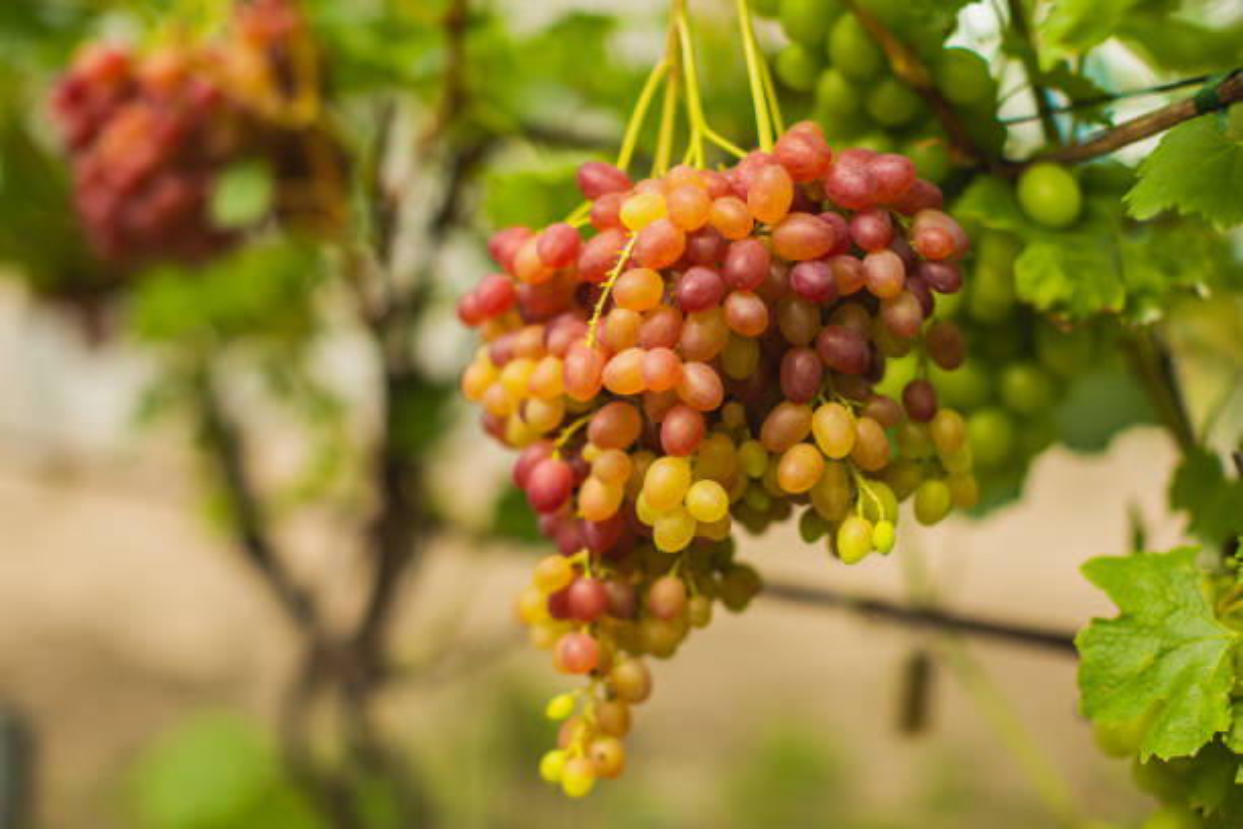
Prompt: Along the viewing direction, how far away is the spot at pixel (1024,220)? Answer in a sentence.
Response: The spot at pixel (1024,220) sits 0.582 m from the camera.

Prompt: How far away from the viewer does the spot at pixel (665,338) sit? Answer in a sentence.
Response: The spot at pixel (665,338) sits 0.490 m from the camera.

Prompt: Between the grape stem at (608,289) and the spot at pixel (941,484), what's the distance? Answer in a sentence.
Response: The straight-line distance between the grape stem at (608,289) and the spot at pixel (941,484) is 0.159 m.

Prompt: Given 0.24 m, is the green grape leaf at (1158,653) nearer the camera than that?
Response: no

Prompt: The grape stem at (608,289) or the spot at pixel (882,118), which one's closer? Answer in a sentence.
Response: Between the spot at pixel (882,118) and the grape stem at (608,289), the one more in the foreground is the grape stem at (608,289).

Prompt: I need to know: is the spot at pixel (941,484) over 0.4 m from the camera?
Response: yes

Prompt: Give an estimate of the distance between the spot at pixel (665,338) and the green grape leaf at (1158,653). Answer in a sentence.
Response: Going straight from the spot at pixel (665,338) to the green grape leaf at (1158,653) covers 0.238 m.

